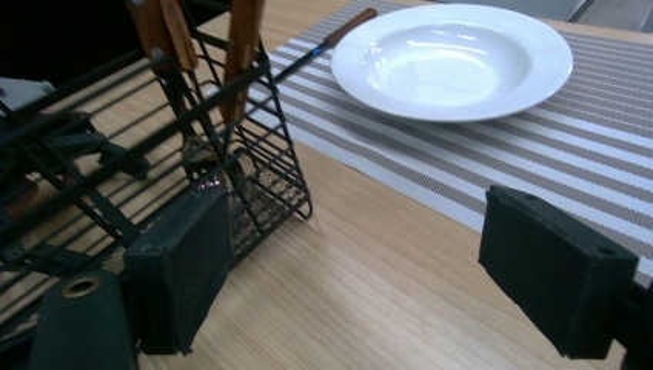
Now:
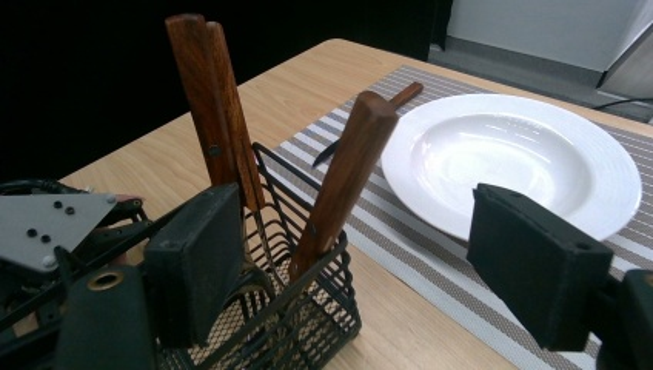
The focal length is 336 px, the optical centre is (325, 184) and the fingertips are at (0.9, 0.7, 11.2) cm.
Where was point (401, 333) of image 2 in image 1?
[353, 210]
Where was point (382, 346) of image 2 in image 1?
[335, 221]
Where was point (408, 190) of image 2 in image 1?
[358, 86]
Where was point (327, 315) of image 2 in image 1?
[273, 194]
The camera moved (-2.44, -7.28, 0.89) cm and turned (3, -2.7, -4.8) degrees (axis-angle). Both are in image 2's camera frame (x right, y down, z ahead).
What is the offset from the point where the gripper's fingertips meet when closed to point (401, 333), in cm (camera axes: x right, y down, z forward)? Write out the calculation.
Same point in image 1: (353, 210)
Lens distortion: small
Without the rotation = (353, 210) rotated by (-3, 2.7, 4.8) degrees = (366, 231)
Parallax in y = 231 - 333 = -102 px
Pixels from centre = 231 - 184 = 47 px
Depth = (focal length * move down - pixels from centre * move ahead) / parallax = (336 * (-7.28) - 47 * 0.89) / (-102) = (-2446.08 - 41.83) / (-102) = -2487.91 / (-102) = 24.4 cm
Right of the camera = (x - centre x) * depth / focal length = (401 - 325) * 24.4 / 336 = 5.5 cm
Down from the camera = (y - centre y) * depth / focal length = (333 - 184) * 24.4 / 336 = 10.8 cm
Offset = (right, down, depth) - fingertips = (5.5, 10.8, 24.4) - (0.9, 0.7, 11.2) = (4.6, 10.1, 13.2) cm
Between the fingers? no
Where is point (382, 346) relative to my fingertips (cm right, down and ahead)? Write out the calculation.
Same point in image 1: (335, 221)
Lens distortion: small
Without the rotation = (335, 221) rotated by (-3, 2.7, 4.8) degrees = (347, 240)
Parallax in y = 240 - 346 = -106 px
Pixels from centre = 240 - 184 = 56 px
Depth = (focal length * move down - pixels from centre * move ahead) / parallax = (336 * (-7.28) - 56 * 0.89) / (-106) = (-2446.08 - 49.84) / (-106) = -2495.92 / (-106) = 23.5 cm
Right of the camera = (x - centre x) * depth / focal length = (382 - 325) * 23.5 / 336 = 4.0 cm
Down from the camera = (y - centre y) * depth / focal length = (346 - 184) * 23.5 / 336 = 11.3 cm
Offset = (right, down, depth) - fingertips = (4.0, 11.3, 23.5) - (0.9, 0.7, 11.2) = (3.1, 10.6, 12.3) cm
Between the fingers? no
